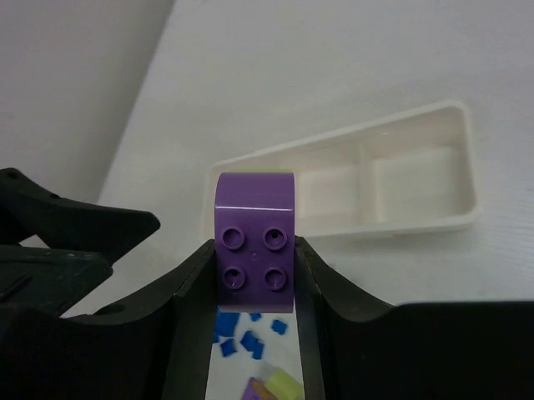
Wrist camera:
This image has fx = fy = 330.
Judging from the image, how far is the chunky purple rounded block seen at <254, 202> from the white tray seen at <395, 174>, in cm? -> Just about 22.8 cm.
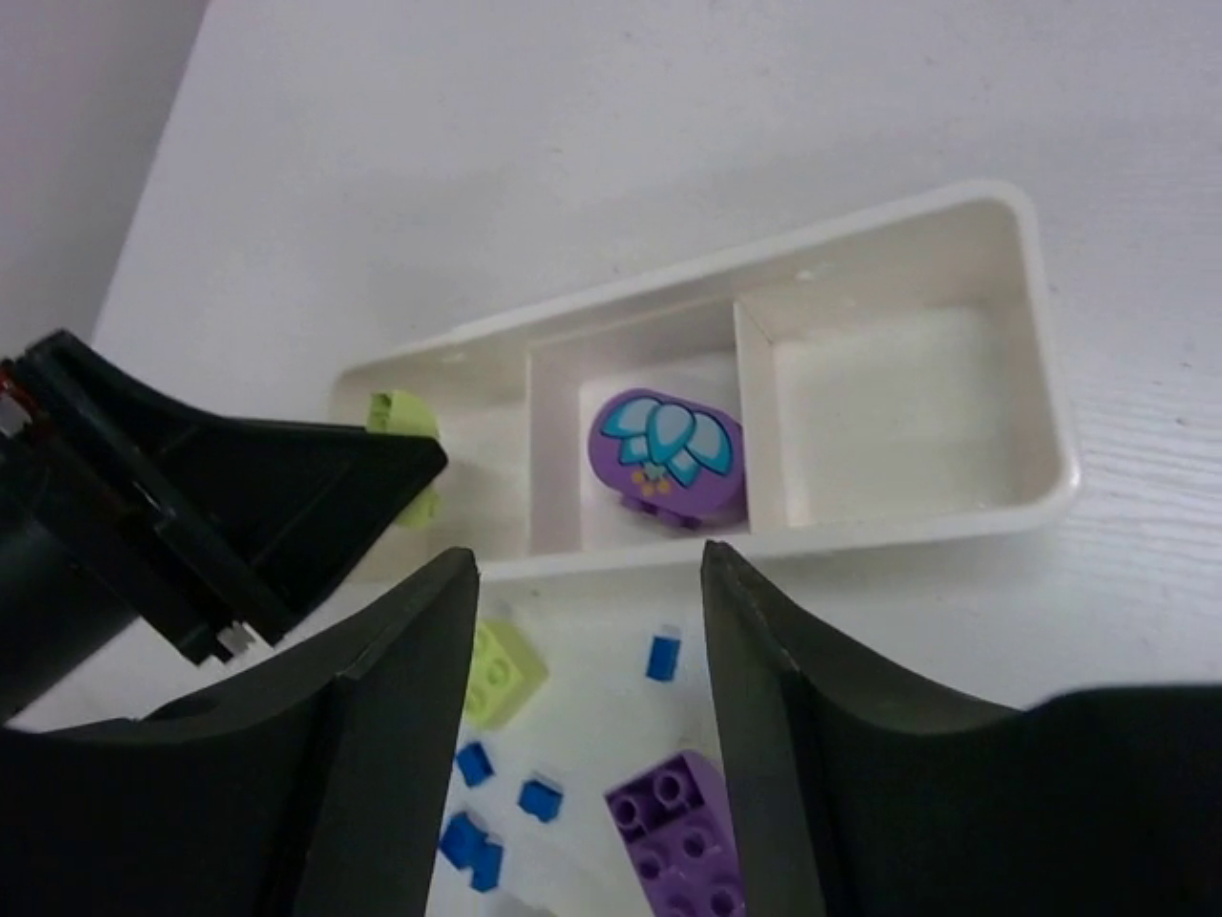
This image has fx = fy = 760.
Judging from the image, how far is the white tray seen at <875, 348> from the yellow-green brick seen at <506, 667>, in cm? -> Just about 18.5 cm.
